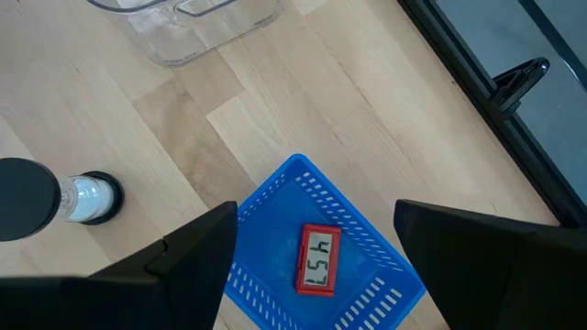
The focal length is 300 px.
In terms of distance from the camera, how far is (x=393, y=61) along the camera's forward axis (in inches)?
12.38

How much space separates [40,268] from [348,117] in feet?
1.00

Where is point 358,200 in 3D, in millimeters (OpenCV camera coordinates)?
(65, 35, 296)

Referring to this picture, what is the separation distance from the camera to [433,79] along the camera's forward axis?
319 millimetres

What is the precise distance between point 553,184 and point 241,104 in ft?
1.09

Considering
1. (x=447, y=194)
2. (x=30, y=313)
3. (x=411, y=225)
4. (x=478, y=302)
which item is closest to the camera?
(x=30, y=313)

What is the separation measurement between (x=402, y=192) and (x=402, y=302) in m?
0.11

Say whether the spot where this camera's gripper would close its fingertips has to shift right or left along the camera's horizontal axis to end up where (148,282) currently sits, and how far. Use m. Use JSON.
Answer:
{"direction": "left", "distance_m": 0.037}

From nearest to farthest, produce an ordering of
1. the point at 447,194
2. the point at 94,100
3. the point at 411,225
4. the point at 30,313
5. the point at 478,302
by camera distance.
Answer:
the point at 30,313 → the point at 478,302 → the point at 411,225 → the point at 94,100 → the point at 447,194

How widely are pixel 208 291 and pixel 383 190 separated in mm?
249

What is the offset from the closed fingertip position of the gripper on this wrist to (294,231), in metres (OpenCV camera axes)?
(-0.008, 0.045, 0.173)

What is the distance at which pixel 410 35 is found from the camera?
32.0 cm

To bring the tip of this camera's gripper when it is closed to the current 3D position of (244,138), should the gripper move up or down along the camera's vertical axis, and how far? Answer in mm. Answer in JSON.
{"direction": "up", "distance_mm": 43}

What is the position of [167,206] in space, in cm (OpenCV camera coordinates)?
(-11.4, 3.8, 27.0)

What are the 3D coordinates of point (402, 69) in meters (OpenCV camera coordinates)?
(0.116, -0.101, 0.315)

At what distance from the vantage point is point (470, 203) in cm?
31.2

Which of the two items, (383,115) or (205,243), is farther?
(383,115)

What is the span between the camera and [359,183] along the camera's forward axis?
29.8 cm

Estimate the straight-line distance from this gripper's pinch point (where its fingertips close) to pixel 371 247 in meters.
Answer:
0.17

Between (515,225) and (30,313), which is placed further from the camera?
(515,225)

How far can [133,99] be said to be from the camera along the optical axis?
274mm

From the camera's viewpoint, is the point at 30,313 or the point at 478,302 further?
the point at 478,302

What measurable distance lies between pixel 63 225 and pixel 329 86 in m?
0.28

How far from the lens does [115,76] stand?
27.4 centimetres

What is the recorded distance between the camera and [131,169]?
0.880 feet

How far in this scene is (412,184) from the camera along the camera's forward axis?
1.001ft

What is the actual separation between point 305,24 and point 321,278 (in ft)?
0.82
